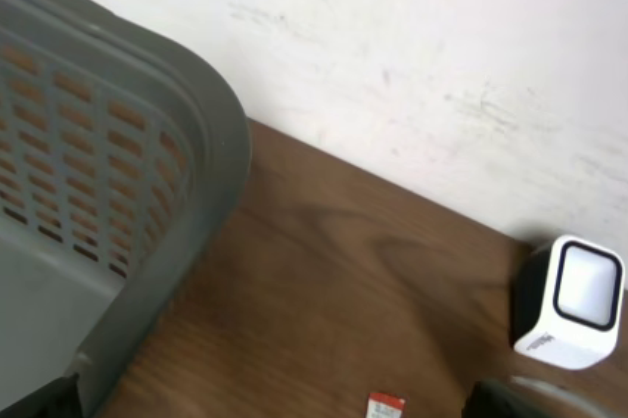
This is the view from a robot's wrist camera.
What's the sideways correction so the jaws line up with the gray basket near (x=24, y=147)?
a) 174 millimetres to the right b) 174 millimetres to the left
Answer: b) 174 millimetres to the left
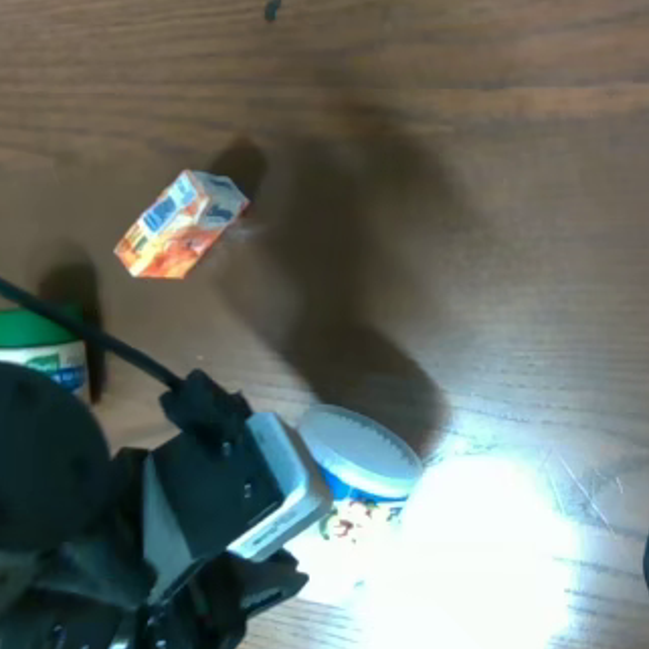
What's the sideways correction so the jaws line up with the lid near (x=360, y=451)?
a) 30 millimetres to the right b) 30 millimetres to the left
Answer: a) 30 millimetres to the right
